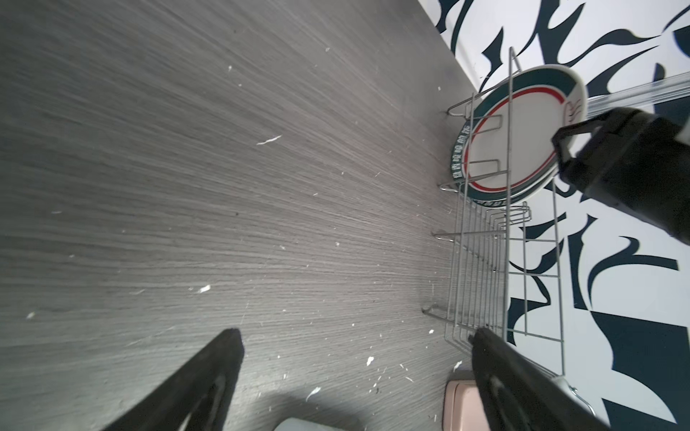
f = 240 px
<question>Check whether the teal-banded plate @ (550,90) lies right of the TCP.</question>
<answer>yep</answer>
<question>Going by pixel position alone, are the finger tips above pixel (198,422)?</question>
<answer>yep</answer>
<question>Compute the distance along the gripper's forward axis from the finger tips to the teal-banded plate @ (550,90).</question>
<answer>30.5 centimeters</answer>
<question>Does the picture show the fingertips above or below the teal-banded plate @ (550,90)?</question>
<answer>below</answer>
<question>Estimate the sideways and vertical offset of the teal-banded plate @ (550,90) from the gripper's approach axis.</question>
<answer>right by 27.9 centimeters, up by 7.2 centimeters</answer>
